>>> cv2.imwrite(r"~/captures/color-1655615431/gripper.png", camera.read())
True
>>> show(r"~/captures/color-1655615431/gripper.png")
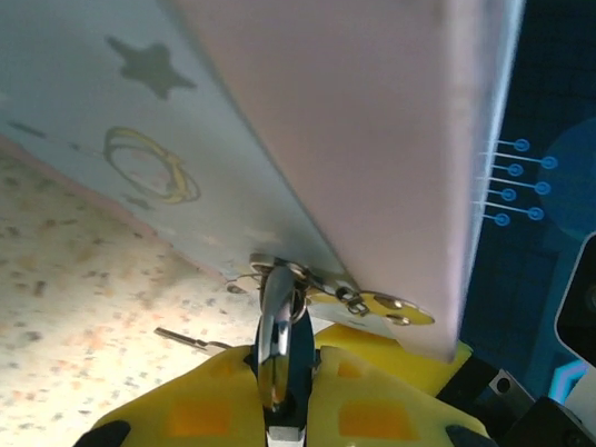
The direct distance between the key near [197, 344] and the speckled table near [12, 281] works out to 0.081 metres.
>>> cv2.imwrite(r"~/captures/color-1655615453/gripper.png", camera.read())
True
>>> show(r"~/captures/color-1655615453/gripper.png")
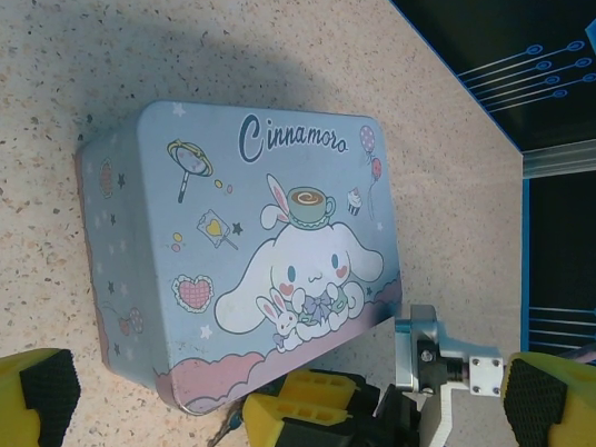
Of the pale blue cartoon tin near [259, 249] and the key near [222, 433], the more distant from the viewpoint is the key.
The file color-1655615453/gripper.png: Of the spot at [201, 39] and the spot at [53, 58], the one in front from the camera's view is the spot at [53, 58].
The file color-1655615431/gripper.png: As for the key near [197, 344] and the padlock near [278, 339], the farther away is the key.
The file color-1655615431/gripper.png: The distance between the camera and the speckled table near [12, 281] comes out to 0.088 metres.
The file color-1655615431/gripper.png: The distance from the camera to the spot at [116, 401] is 0.127 metres.
